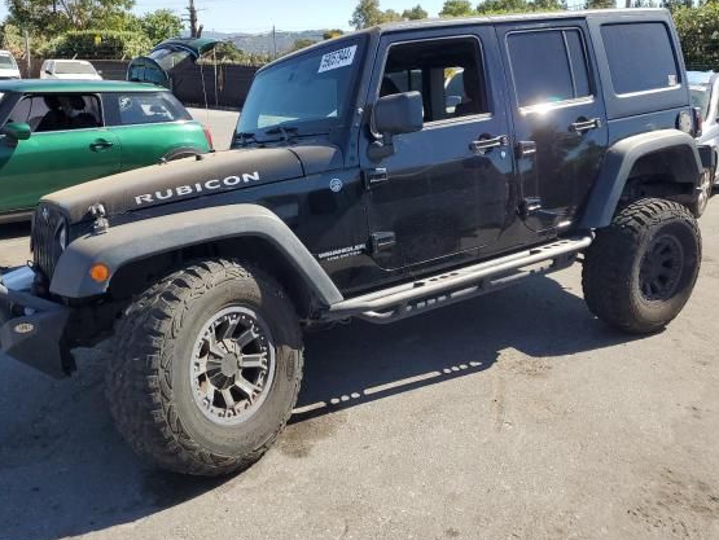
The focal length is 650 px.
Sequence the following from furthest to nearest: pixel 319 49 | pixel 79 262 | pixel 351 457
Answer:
pixel 319 49
pixel 351 457
pixel 79 262

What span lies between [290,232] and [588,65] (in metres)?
2.46

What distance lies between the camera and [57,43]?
34442 millimetres

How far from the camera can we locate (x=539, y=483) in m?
3.01

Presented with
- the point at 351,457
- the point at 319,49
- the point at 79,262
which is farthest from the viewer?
the point at 319,49

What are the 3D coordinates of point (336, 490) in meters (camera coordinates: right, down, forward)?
(-0.11, 1.01, 3.00)

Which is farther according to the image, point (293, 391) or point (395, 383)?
point (395, 383)

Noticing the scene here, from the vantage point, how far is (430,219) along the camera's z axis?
3.71m

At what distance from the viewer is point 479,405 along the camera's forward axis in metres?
3.72

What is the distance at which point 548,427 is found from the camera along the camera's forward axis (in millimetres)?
3483

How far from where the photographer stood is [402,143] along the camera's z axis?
11.6 feet

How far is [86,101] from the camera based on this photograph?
730 cm

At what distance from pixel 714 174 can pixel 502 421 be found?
6.16 metres

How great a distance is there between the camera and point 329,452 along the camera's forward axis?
3.29 m

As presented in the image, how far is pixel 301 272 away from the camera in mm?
3210

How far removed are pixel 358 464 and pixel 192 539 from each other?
0.86 m

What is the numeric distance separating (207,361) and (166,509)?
67 centimetres

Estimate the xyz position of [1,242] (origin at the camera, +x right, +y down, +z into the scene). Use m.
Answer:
(-4.03, -0.31, 7.18)

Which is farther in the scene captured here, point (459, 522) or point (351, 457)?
point (351, 457)

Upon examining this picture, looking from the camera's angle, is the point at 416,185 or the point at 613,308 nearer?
the point at 416,185

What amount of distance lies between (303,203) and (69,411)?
1859mm

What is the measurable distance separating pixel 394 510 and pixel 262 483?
0.65 meters

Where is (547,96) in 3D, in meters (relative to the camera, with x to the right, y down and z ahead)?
(1.19, -1.10, 4.11)
